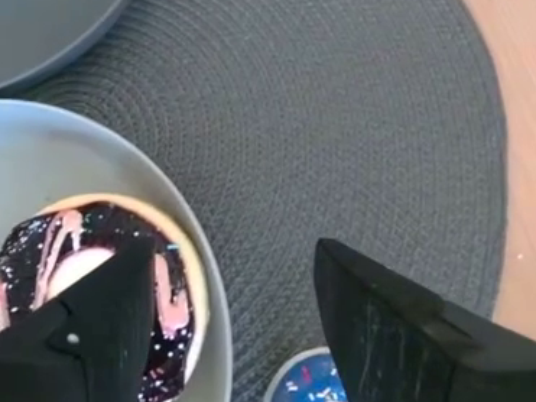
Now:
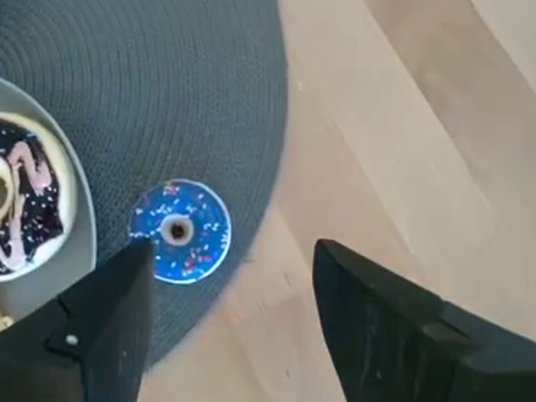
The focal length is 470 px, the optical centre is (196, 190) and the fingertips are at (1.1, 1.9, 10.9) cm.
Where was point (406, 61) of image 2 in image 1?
out of view
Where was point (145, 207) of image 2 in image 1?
[302, 385]
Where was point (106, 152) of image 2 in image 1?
[246, 276]
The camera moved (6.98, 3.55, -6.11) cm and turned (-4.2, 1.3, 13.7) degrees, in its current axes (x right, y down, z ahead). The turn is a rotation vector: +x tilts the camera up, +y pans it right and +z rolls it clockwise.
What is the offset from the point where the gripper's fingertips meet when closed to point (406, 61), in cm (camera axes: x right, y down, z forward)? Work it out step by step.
Same point in image 1: out of view, so can't triangulate
Depth by eye ≈ 24.4 cm
Right of the camera = (x - centre x) * depth / focal length = (406 - 196) * 24.4 / 470 = 10.9 cm
Down from the camera = (y - centre y) * depth / focal length = (61 - 190) * 24.4 / 470 = -6.7 cm
Offset = (right, down, depth) - fingertips = (10.9, -6.7, 24.4) - (1.1, 1.9, 10.9) = (9.8, -8.6, 13.5) cm
Between the fingers? no
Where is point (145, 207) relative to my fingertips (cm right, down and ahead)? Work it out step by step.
Same point in image 1: (302, 385)
Lens distortion: small
With the camera's turn undone = (302, 385) rotated by (4.2, -1.3, -13.7) degrees = (326, 317)
Shift in x = 326 - 145 = 181 px
Pixels from centre = 326 - 196 = 130 px
Depth = (focal length * move right - pixels from centre * move ahead) / shift = (470 * 6.98 - 130 * (-6.11)) / 181 = (3280.6 - (-794.3)) / 181 = 4074.9 / 181 = 22.5 cm
Right of the camera = (x - centre x) * depth / focal length = (145 - 196) * 22.5 / 470 = -2.4 cm
Down from the camera = (y - centre y) * depth / focal length = (207 - 190) * 22.5 / 470 = 0.8 cm
Offset = (right, down, depth) - fingertips = (-2.4, 0.8, 22.5) - (1.1, 1.9, 10.9) = (-3.5, -1.1, 11.6) cm
Between the fingers? no
